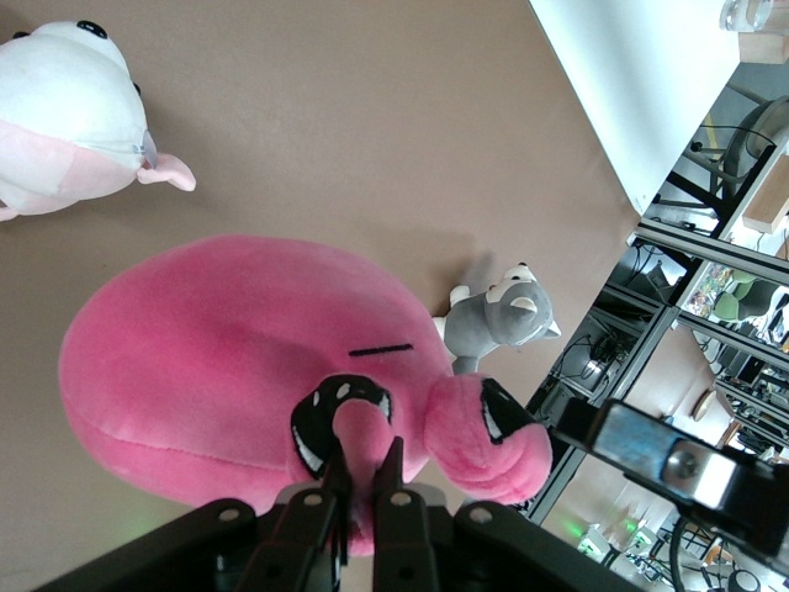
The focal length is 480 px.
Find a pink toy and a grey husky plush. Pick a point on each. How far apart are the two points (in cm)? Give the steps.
Pink toy: pixel (237, 357), depth ≈ 18.6 cm
Grey husky plush: pixel (513, 313), depth ≈ 74.1 cm
Offset across the image ≈ 24.1 cm
Depth offset = 74.1 - 18.6 = 55.5 cm
Straight-line distance = √(offset across the image² + depth offset²) = √(24.1² + 55.5²) = 60.5 cm
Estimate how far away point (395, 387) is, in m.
0.188
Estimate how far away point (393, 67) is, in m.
0.586
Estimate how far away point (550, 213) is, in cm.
93.4
